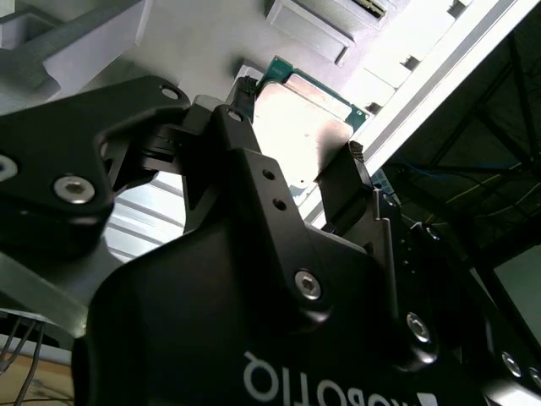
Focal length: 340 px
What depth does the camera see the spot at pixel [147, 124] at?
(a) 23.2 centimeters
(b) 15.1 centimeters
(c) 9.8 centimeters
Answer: (c) 9.8 centimeters
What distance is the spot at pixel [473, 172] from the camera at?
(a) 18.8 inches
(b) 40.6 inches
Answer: (b) 40.6 inches
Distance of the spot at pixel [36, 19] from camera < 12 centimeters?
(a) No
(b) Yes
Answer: (a) No
